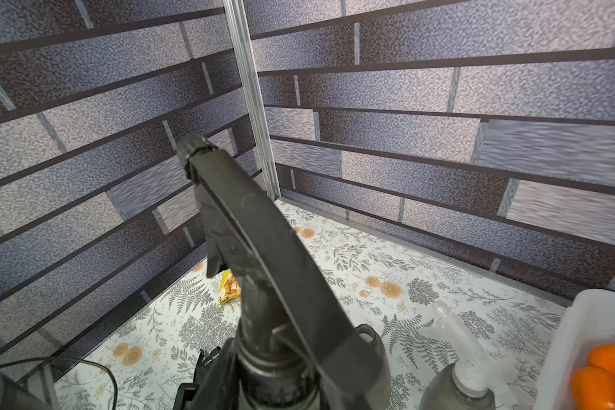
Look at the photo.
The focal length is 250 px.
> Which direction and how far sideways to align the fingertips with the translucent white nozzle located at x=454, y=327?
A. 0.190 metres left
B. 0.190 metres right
B. 0.190 metres right
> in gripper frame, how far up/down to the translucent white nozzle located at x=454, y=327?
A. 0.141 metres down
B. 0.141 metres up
A. 0.141 metres down
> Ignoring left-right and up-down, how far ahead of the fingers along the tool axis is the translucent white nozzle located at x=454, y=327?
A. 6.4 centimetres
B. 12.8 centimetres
B. 12.8 centimetres
